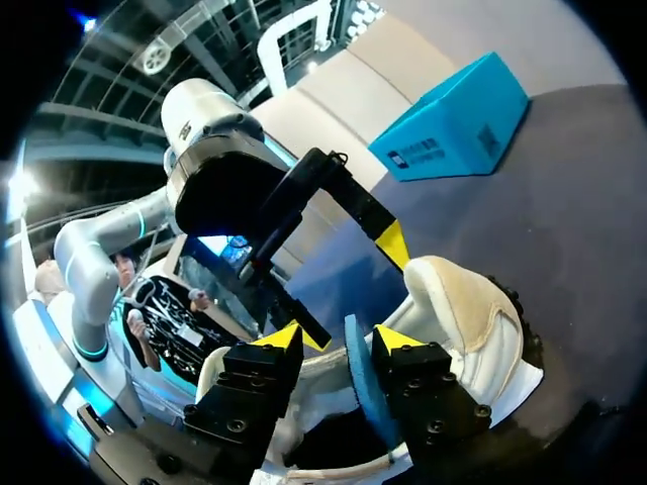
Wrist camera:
Q1. Out of point x=185, y=353 and point x=229, y=283, which one is the farther away? Tell me briefly.
A1. point x=229, y=283

Q2. distance between point x=185, y=353 and point x=397, y=360? Tell me briefly.
A2. Roughly 1224 mm.

Q3. Is point x=181, y=277 nearer to the point the photo was taken from than point x=221, y=156?
A3. no

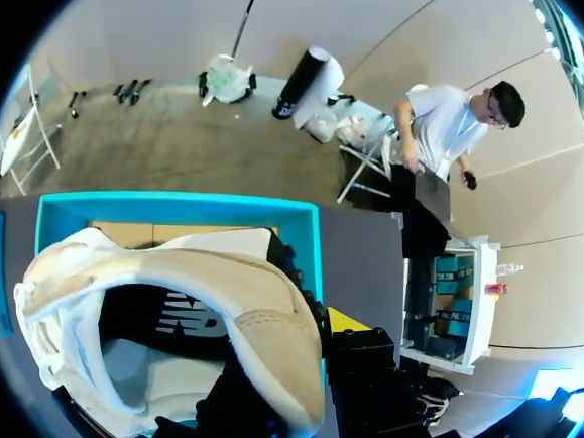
Q4. Out of point x=406, y=236 and point x=362, y=67, which one is the farther away? Tell me briefly.
A4. point x=362, y=67

Q5. distance between point x=352, y=62 and point x=417, y=333? Tell me briefly.
A5. Roughly 1919 mm.

Q6. Is point x=385, y=111 nearer to the point the photo was taken from than point x=223, y=188?
A6. no

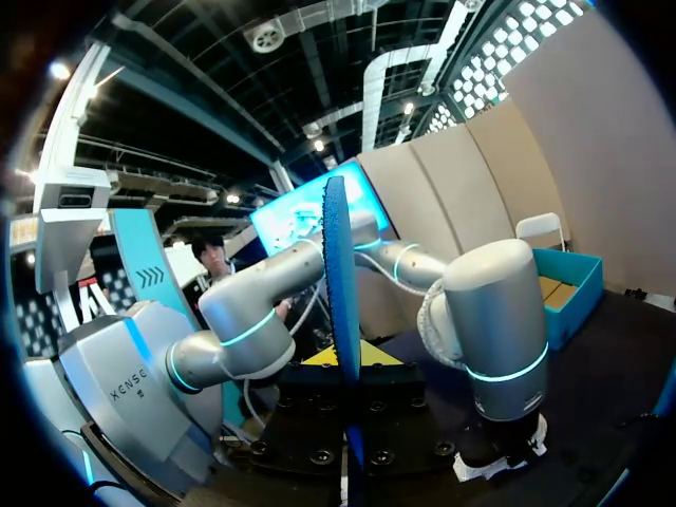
Q7. Out of point x=529, y=195 and point x=251, y=145, which one is the farther away? Tell me briefly.
A7. point x=251, y=145

Q8. distance between point x=426, y=216 and point x=474, y=139? Tell me briefly.
A8. Roughly 1198 mm.

Q9. Is point x=214, y=211 nearer to the point the photo was taken from than point x=426, y=216?
A9. no

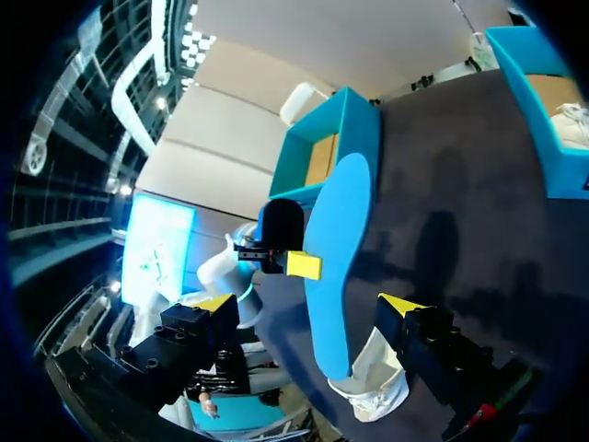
Q10. Out of point x=352, y=168 and point x=467, y=268, which one is the farther away? Tell me briefly.
A10. point x=467, y=268

Q11. distance between point x=455, y=210 and point x=467, y=268? Tell me briefly.
A11. Roughly 108 mm.

Q12. Is point x=455, y=210 nearer to the point the photo was taken from than point x=293, y=154?
A12. yes

